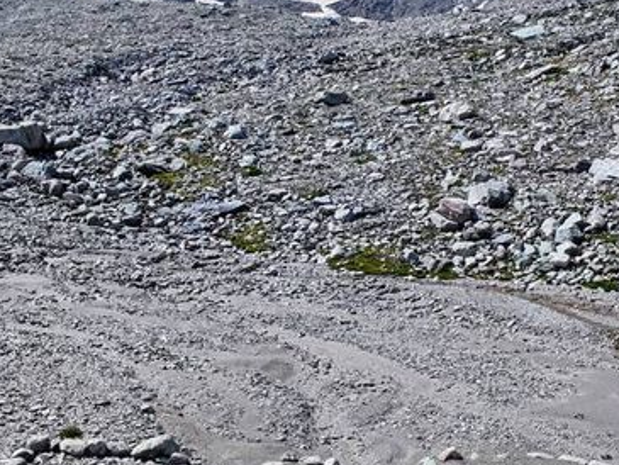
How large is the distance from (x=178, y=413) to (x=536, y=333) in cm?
798

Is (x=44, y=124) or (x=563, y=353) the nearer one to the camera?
(x=563, y=353)

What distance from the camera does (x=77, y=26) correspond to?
2177 inches

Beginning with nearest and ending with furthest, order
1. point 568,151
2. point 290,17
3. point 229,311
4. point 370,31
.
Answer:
point 229,311 < point 568,151 < point 370,31 < point 290,17

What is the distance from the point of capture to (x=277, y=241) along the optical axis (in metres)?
22.1

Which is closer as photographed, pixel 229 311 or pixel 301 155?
pixel 229 311

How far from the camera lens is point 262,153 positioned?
27.8m

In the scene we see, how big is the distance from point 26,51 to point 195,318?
35.3 metres

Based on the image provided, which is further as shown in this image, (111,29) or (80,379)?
(111,29)

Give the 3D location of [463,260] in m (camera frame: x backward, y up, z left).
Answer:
(-20.10, -0.74, -4.17)

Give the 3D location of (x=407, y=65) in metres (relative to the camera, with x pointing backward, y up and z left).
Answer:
(-36.09, 8.19, -4.81)

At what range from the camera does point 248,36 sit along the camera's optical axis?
4922 cm

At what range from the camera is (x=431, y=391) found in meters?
13.5

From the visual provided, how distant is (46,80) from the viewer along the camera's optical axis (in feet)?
127

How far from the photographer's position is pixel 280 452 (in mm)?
11208

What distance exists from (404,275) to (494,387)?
6439 millimetres

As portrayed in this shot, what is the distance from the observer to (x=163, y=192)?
2566 cm

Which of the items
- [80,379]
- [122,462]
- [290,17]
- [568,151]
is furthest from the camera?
[290,17]

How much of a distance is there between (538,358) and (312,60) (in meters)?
27.3

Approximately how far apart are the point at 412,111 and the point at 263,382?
62.3 ft

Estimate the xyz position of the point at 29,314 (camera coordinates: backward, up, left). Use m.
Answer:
(-16.36, -1.78, 6.10)

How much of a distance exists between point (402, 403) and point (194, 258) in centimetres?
958

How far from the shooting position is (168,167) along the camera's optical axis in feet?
89.8
